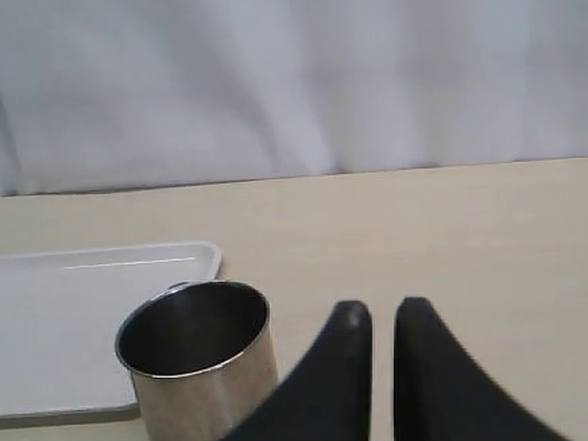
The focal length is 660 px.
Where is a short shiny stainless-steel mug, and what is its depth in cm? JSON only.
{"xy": [194, 347], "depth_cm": 40.9}
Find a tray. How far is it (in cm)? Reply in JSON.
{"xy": [24, 327], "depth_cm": 51.4}
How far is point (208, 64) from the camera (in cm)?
67.2
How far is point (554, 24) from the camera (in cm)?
64.6
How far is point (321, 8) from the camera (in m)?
0.643
